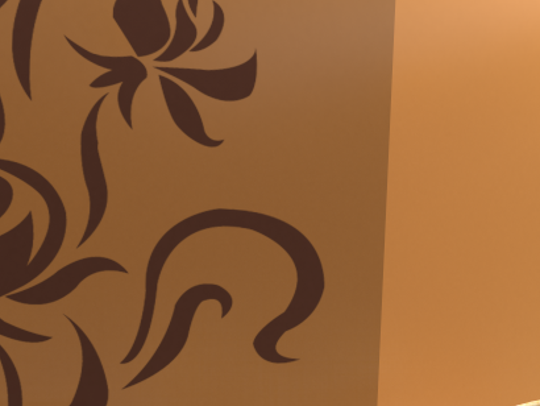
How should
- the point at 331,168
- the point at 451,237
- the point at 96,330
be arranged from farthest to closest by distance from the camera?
the point at 451,237
the point at 331,168
the point at 96,330

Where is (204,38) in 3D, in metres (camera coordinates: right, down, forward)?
(-0.24, -0.60, 4.47)

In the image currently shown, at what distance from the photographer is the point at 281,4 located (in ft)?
15.4

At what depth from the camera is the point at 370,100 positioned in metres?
4.97

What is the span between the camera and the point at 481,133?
212 inches

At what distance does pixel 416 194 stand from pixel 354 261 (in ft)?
1.51

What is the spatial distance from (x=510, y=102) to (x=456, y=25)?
486mm

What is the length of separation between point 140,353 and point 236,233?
61cm

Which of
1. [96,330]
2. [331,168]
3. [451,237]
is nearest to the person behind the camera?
[96,330]

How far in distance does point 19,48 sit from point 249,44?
0.94 m

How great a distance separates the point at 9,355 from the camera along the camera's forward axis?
157 inches

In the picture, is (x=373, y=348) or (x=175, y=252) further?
(x=373, y=348)

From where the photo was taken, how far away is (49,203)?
4.09m

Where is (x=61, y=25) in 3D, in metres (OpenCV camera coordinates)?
(-0.70, -0.59, 4.13)

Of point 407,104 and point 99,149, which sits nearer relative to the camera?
point 99,149

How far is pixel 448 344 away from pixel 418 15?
1470 mm

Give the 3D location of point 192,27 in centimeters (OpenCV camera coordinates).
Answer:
(-28, -64, 444)

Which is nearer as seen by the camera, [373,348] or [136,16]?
[136,16]

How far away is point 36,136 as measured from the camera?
4066 millimetres

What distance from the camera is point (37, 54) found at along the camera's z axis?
160 inches

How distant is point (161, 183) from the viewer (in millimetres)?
4353

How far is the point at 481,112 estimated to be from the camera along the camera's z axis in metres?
5.38

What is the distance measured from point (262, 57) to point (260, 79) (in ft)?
0.29
